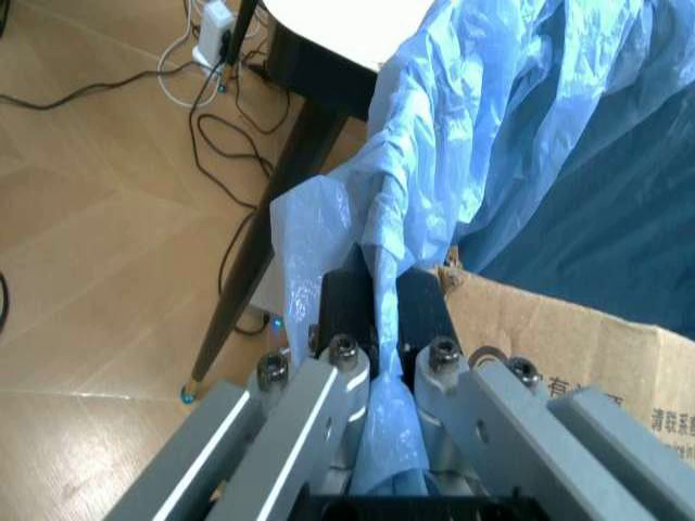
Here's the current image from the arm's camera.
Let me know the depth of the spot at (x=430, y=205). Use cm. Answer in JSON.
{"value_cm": 13.0}
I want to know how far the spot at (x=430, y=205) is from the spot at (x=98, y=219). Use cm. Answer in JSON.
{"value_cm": 95.8}
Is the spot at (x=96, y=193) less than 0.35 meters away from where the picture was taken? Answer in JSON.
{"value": false}
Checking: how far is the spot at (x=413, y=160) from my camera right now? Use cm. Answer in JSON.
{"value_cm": 11.8}
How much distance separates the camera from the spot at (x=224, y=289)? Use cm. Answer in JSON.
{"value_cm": 55.4}
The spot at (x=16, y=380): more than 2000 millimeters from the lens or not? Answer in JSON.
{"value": false}
